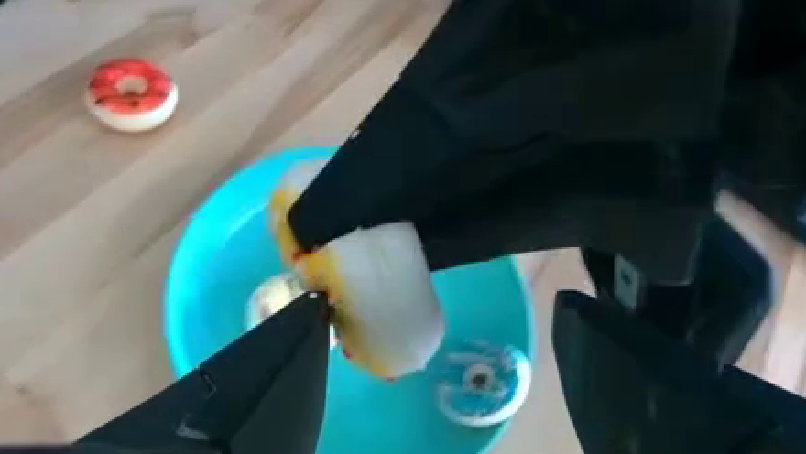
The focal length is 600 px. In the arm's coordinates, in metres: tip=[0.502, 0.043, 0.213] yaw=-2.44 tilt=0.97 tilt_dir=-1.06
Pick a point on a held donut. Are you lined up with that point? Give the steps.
Held donut: pixel (374, 308)
Going straight down, the gripper lands at: (446, 336)
Error right in the image ≈ -0.015 m
Error up in the image ≈ 0.002 m
Image right, in the arm's axes = (cos(yaw), sin(yaw)) = (cos(-2.44), sin(-2.44)) = (-0.764, -0.645)
Image up, in the arm's axes = (-sin(yaw), cos(yaw)) = (0.645, -0.764)
Move = error right × image right + error up × image up = -0.015 × (-0.764, -0.645) + 0.002 × (0.645, -0.764) = (0.013, 0.008) m
New position = tip + move = (0.502, 0.043) + (0.013, 0.008) = (0.515, 0.051) m
Distance to move = √(0.013² + 0.008²) = 0.015 m
Lined up (within 0.02 m)? 0.015 < 0.02, so yes
